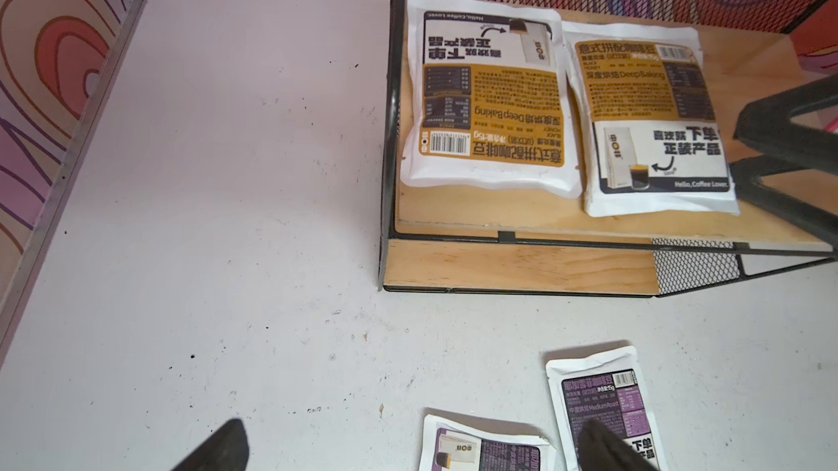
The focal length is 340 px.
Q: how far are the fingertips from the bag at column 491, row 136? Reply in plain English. 145 mm, roughly.
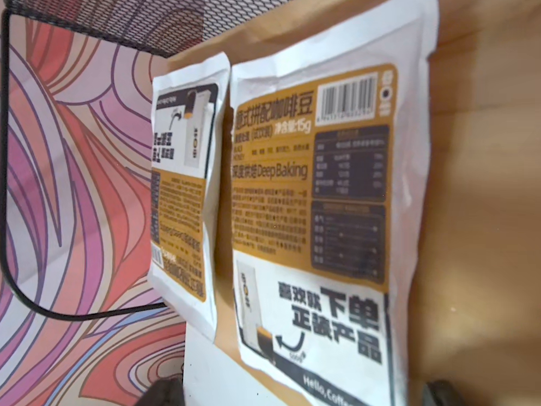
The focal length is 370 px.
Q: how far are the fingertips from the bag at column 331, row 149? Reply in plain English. 64 mm, roughly.
